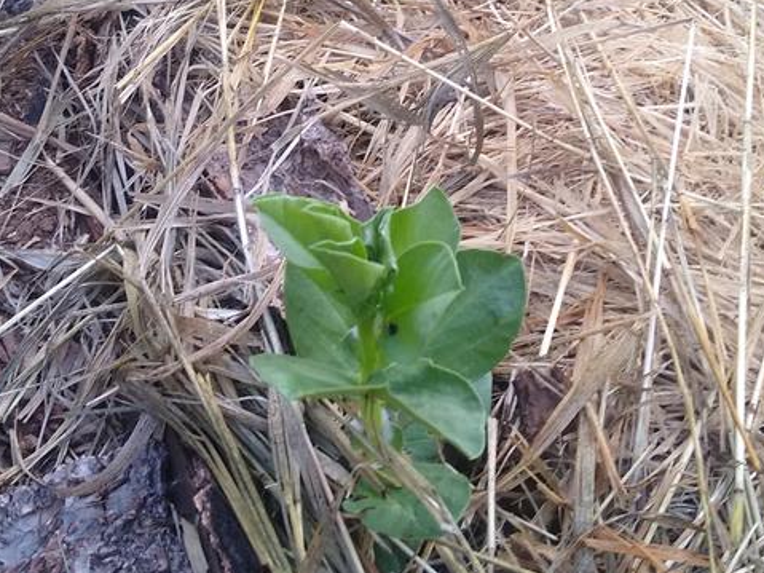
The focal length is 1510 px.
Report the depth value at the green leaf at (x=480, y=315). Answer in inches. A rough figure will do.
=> The camera is 23 in from the green leaf at (x=480, y=315).
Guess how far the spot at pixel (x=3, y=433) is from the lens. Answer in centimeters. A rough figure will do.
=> Looks like 64 cm.
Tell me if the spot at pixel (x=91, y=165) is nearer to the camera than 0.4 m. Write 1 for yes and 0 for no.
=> 0
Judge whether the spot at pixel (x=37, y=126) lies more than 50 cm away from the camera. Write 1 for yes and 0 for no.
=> 1
